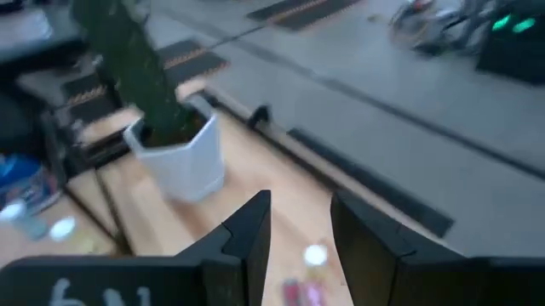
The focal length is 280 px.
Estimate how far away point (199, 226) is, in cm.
46.1
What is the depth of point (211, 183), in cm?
49.4
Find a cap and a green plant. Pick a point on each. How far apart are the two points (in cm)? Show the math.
Cap: at (315, 256), depth ≈ 34.8 cm
Green plant: at (143, 75), depth ≈ 34.9 cm
Gap in the image plane ≈ 31.8 cm
Depth gap = 34.9 - 34.8 = 0.1 cm
Distance = √(gap in the image plane² + depth gap²) = √(31.8² + 0.1²) = 31.8 cm
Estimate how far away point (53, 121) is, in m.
0.505
